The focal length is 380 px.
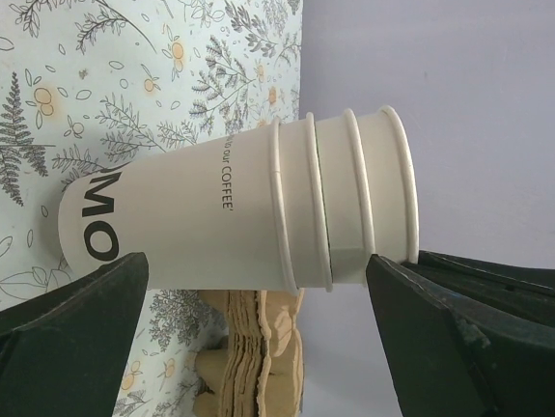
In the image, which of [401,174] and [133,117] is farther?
[133,117]

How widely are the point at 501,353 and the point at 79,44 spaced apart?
0.744 ft

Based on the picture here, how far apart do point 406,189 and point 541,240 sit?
0.430m

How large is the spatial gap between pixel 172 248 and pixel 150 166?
0.139 feet

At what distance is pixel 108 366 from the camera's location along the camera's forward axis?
0.110 m

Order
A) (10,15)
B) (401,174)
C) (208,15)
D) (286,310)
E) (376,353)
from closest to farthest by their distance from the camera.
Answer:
(401,174), (10,15), (208,15), (286,310), (376,353)

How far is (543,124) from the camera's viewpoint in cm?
45.4

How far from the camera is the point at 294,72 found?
1.589 feet

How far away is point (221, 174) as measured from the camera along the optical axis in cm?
16.0

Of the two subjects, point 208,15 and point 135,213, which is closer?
point 135,213

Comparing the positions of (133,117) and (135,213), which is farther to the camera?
(133,117)

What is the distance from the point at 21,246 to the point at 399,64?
473mm

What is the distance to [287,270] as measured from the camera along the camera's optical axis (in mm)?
157

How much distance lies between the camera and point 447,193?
50.2 centimetres

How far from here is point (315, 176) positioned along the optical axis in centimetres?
14.7

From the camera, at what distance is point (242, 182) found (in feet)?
0.511

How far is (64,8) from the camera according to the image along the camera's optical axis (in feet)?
0.621

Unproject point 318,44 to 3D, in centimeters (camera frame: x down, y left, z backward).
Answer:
(-22.5, -5.5, -52.7)

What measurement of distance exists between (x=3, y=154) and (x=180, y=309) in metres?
0.179

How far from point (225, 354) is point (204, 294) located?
5.5cm

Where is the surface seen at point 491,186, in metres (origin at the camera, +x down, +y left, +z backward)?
(-0.027, -0.268, -0.483)

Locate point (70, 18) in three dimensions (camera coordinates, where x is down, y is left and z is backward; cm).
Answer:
(-9.9, 10.8, -19.3)

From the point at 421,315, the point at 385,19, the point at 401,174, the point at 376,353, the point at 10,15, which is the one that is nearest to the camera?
the point at 421,315
